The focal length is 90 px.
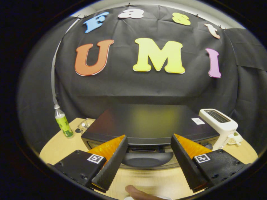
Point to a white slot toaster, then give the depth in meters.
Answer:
(220, 125), 0.185 meters

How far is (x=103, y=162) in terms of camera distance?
66 mm

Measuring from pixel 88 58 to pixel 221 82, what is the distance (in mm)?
1042

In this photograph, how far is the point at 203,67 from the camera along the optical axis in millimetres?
473

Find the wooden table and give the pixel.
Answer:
[61, 144]

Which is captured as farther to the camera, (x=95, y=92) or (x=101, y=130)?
(x=95, y=92)

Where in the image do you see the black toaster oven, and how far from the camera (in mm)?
(147, 122), 214 mm

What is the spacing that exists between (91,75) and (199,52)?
80.1 cm

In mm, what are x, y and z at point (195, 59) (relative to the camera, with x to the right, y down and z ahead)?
(425, -349, 483)

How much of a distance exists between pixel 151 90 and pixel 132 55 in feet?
0.963

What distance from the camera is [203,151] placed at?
0.064 meters

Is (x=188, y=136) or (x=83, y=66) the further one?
(x=83, y=66)

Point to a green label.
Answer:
(62,124)

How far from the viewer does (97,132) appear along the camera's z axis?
0.565 ft

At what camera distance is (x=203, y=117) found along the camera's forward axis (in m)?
0.293

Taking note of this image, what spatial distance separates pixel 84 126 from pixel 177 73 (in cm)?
60.7

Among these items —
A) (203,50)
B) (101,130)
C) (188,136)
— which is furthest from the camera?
(203,50)

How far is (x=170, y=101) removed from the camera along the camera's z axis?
0.530 metres

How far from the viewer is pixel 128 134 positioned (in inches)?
6.67

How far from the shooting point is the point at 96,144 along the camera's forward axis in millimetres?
153

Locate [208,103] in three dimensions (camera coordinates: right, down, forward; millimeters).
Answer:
(560, 22, 521)
